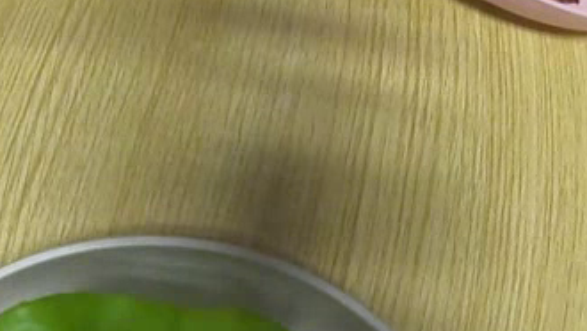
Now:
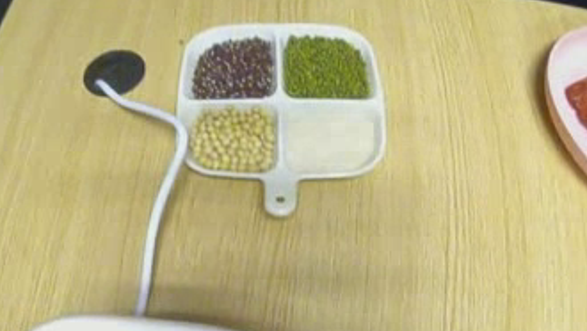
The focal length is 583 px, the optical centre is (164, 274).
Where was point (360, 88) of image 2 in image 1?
out of view
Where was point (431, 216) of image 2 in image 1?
out of view
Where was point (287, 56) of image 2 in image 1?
out of view
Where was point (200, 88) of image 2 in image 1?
out of view
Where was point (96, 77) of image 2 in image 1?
out of view
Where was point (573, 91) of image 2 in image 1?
out of view
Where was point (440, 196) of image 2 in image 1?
out of view
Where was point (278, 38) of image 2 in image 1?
out of view
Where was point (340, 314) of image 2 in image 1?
out of view
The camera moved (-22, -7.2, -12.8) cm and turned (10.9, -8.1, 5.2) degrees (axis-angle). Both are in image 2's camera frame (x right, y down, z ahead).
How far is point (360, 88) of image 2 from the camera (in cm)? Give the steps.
Match in image 1: out of view, so can't triangulate
Depth ≈ 43.3 cm
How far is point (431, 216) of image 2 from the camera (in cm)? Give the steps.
Match in image 1: out of view, so can't triangulate
Depth ≈ 39.7 cm
